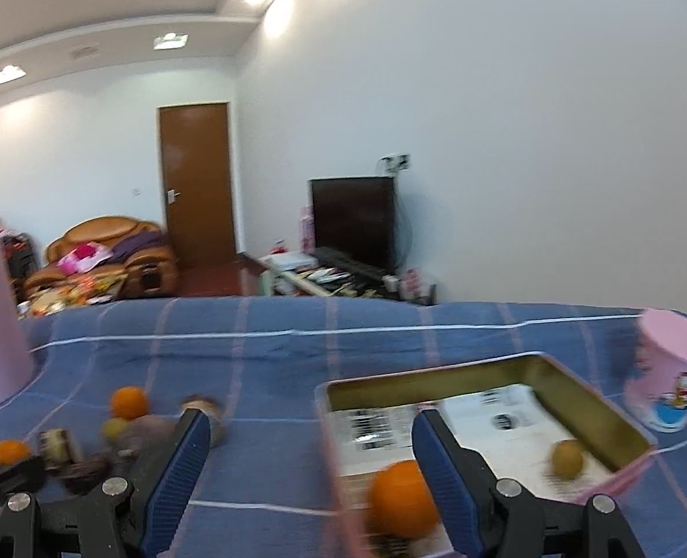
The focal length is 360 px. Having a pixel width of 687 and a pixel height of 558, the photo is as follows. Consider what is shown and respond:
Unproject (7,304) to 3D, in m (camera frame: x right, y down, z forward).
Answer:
(-0.388, 0.015, 0.276)

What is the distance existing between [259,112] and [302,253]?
1799 millimetres

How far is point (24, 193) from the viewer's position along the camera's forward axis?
110.40 inches

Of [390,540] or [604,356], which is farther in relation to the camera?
[604,356]

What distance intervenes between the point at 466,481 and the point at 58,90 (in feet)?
16.235

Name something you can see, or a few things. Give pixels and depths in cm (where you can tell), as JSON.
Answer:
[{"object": "pink tin box", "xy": [537, 459], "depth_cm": 20.9}, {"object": "small yellow-green fruit", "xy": [567, 459], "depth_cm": 18.2}, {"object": "pink cartoon cup", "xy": [674, 377]}]

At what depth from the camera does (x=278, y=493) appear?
191 millimetres

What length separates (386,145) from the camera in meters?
1.731

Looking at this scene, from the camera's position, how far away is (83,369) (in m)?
0.311

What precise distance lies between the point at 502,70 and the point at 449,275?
878 millimetres

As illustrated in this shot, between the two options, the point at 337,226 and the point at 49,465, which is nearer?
the point at 49,465

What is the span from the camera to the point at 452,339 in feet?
1.045

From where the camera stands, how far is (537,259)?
109.9 cm

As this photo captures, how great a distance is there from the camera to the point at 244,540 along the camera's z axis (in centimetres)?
15.3

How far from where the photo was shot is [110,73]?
3.122 metres

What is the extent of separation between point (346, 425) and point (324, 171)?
2247mm

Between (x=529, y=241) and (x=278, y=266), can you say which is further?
(x=278, y=266)

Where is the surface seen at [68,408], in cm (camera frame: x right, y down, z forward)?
(-26.4, 11.8, 25.1)
